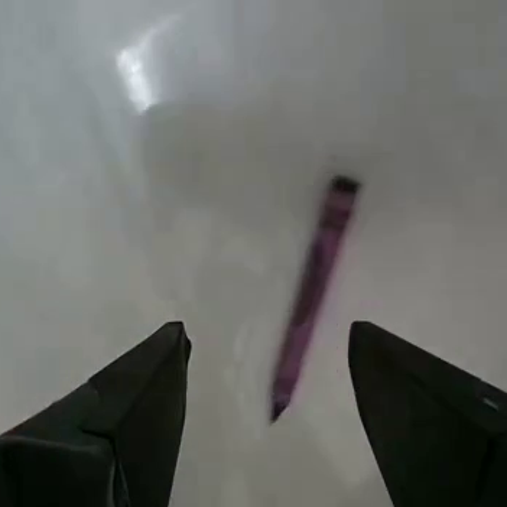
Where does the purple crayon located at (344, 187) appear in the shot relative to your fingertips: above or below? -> above
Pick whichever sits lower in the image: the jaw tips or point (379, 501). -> point (379, 501)
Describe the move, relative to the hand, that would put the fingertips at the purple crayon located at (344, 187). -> 2.4 centimeters to the right, 3.0 centimeters up, 3.9 centimeters forward
